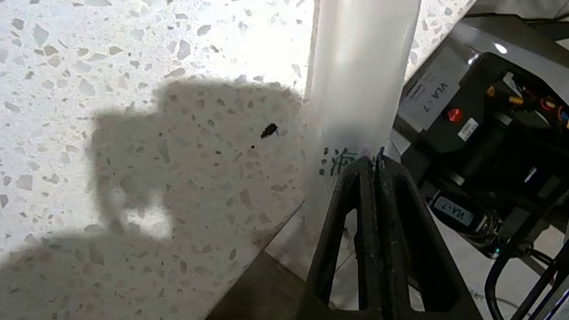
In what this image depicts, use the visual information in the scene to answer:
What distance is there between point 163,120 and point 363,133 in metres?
0.066

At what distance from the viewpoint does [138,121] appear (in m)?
0.155

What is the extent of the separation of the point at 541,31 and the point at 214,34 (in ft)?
2.743

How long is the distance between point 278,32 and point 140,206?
0.075 meters

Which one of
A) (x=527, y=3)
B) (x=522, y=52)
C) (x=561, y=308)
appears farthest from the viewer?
(x=527, y=3)

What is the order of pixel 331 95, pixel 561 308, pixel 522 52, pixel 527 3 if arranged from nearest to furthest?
pixel 331 95 < pixel 561 308 < pixel 522 52 < pixel 527 3

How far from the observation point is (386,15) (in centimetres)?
14.4

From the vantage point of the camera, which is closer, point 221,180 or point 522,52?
point 221,180

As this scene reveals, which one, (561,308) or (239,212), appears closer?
(239,212)

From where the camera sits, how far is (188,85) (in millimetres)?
155

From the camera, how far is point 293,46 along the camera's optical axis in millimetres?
156

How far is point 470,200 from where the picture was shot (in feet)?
2.739

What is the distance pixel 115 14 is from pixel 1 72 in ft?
0.126

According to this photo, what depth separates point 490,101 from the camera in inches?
33.82

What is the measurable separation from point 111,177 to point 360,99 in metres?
0.086

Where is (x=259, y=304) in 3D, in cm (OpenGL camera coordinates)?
(-5.4, -32.5, -100.7)

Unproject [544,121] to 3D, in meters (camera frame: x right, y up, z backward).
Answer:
(0.523, 0.080, -0.864)

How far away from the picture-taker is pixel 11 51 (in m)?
0.149

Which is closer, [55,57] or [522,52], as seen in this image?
[55,57]

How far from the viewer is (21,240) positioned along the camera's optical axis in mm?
156

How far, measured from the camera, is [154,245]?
16.0 centimetres

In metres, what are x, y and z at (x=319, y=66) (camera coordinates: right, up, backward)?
(0.012, 0.030, -0.148)
